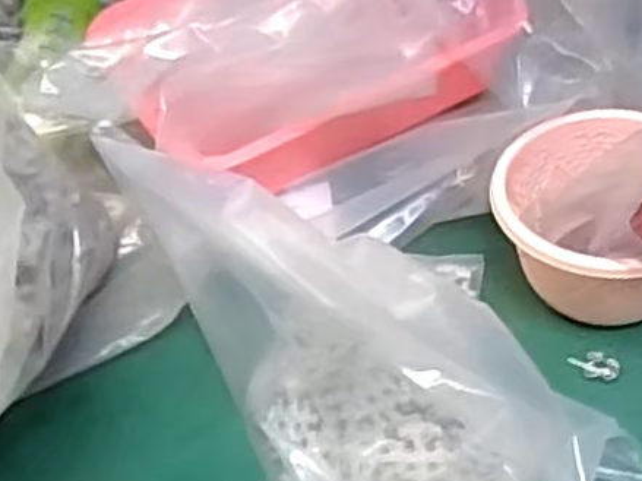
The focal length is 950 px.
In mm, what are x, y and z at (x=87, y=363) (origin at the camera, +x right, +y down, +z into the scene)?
(-151, 82, 651)

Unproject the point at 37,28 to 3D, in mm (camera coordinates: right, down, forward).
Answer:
(-239, -181, 870)

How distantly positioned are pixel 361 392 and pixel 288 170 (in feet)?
0.721

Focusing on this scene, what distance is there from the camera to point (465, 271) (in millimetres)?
654

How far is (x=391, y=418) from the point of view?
54.1 centimetres

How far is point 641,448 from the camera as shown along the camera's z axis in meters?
0.535

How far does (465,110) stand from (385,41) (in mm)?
83

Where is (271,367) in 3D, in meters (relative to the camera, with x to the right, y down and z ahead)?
(-0.028, 0.077, 0.579)

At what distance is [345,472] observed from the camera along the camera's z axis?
1.668 feet

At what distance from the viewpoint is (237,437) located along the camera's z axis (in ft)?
1.926

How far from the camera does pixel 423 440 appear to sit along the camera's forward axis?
521 millimetres

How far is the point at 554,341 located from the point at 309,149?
0.242 meters

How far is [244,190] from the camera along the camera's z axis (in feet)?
1.899

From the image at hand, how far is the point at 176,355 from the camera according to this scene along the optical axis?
2.101 ft

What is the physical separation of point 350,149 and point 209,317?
0.685 feet

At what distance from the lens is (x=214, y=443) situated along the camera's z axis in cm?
59.1

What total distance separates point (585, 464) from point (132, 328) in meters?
0.319
